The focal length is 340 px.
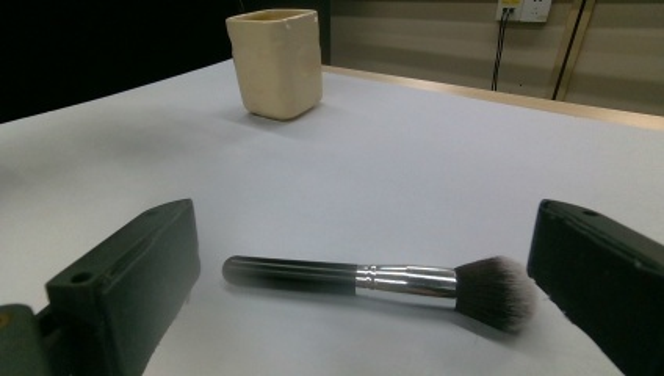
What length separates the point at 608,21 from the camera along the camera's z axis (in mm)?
1105

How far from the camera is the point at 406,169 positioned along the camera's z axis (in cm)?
29.3

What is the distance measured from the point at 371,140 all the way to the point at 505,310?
0.22 m

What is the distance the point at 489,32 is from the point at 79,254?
147.0cm

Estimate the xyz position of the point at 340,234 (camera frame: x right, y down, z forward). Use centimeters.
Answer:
(0.6, 3.2, 23.1)

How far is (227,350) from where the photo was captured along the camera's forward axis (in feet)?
0.55

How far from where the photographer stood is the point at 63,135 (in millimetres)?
407

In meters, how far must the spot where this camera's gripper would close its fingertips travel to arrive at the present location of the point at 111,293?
0.07

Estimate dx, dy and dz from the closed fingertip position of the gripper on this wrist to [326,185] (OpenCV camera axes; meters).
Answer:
(-0.013, -0.008, 0.169)

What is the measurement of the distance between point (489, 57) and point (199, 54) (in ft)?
3.56

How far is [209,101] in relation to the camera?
476 millimetres

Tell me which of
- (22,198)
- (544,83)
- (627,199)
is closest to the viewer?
(627,199)

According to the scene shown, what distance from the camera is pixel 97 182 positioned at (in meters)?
0.31

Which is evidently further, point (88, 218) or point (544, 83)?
point (544, 83)

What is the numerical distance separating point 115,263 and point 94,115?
506 mm

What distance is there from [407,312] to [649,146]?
28.6 centimetres

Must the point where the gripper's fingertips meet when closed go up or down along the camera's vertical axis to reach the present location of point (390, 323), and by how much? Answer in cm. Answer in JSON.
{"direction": "down", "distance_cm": 6.3}

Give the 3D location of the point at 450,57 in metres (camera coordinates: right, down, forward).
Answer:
(0.500, -0.547, 1.425)

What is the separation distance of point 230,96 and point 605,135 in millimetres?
444

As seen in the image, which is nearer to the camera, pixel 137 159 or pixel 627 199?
pixel 627 199

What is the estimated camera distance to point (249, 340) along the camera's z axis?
0.17m

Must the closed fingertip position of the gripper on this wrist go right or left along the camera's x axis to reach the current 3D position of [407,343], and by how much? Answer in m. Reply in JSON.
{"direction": "right", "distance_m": 0.028}

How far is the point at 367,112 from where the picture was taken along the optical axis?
0.41 meters

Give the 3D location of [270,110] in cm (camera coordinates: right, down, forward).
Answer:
(-7.1, -8.9, 39.3)

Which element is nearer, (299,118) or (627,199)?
(627,199)

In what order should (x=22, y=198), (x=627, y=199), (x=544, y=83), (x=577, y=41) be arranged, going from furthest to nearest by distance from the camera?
(x=544, y=83)
(x=577, y=41)
(x=22, y=198)
(x=627, y=199)

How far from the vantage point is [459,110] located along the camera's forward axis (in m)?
0.39
